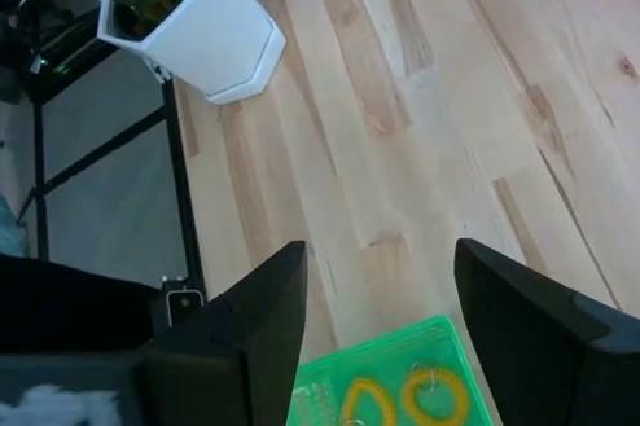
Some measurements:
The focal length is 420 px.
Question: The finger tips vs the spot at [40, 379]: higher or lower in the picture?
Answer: higher

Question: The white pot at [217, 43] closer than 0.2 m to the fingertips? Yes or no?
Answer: no

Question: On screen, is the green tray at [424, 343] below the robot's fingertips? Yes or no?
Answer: yes

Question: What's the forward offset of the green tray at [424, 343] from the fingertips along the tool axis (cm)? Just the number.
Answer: 18.0

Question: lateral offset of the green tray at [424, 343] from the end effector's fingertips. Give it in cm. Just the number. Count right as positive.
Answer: 5.0

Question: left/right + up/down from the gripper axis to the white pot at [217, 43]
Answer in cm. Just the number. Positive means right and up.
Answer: -14.0, 4.7

